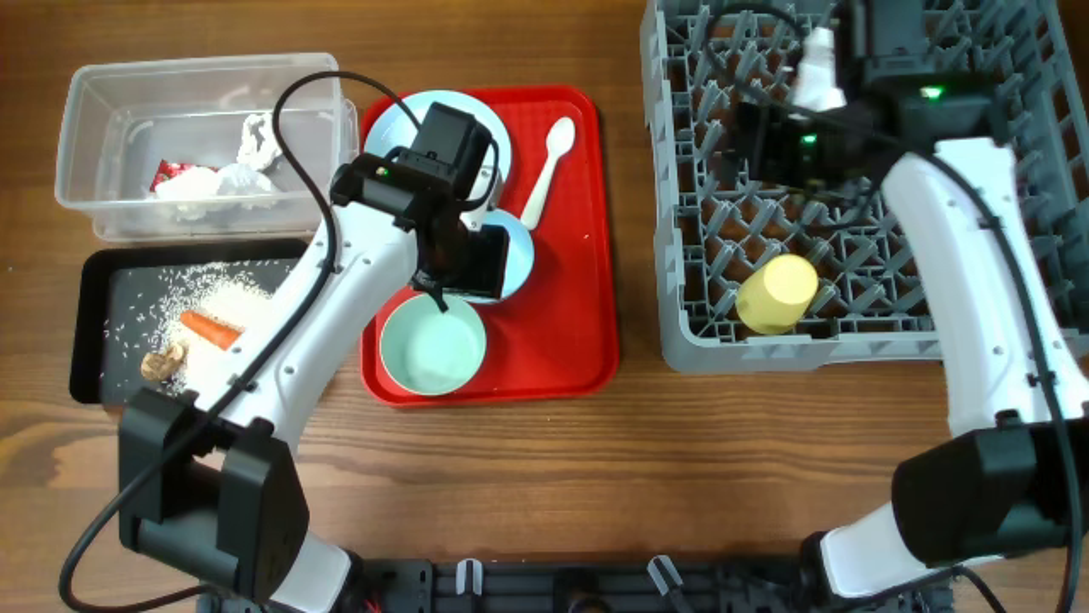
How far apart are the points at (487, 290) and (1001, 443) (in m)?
0.43
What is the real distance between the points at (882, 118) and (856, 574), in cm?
36.4
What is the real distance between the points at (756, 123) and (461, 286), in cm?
29.9
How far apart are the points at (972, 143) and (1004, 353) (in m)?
0.14
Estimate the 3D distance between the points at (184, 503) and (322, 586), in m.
0.23
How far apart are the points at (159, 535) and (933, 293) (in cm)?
48.5
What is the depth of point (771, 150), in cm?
65.7
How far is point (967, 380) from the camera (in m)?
0.44
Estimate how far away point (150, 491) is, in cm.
43.3
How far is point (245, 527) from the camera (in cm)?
42.5
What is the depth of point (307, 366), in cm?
45.9
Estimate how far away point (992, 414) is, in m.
0.42
